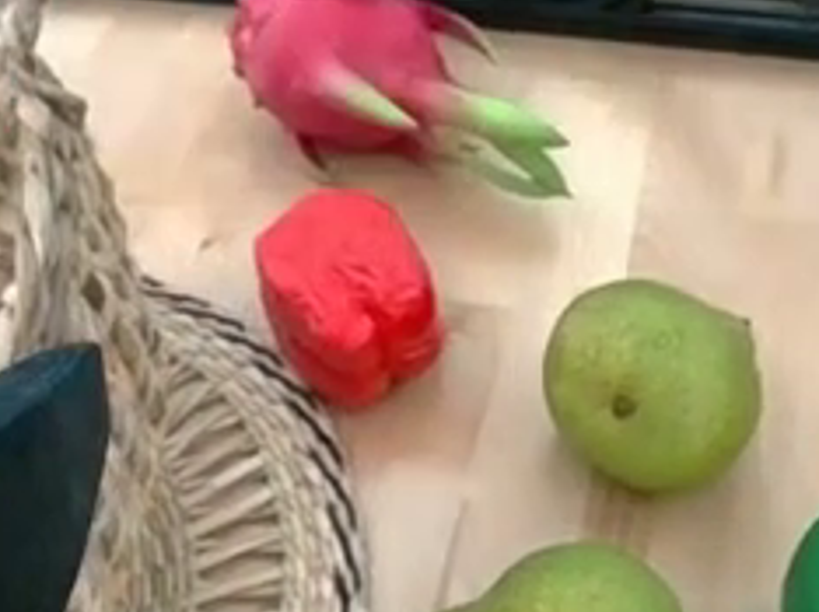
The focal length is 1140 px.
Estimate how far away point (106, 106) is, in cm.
63.4
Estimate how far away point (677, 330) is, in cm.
40.8
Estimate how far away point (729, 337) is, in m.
0.414
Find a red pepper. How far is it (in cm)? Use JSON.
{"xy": [344, 295], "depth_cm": 44.6}
